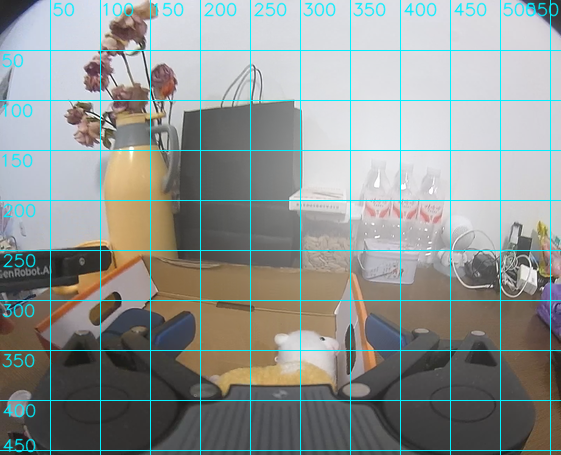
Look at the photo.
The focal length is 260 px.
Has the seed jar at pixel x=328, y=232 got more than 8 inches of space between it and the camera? Yes
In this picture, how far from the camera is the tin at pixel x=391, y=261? The tin at pixel x=391, y=261 sits about 17.8 inches away.
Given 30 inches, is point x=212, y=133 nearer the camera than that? Yes
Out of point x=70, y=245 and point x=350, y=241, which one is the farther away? Probably point x=70, y=245.
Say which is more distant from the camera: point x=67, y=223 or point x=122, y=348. Point x=67, y=223 is farther.
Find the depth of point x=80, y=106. I'd say 17.5 inches.
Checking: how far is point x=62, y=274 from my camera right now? About 4.5 inches.
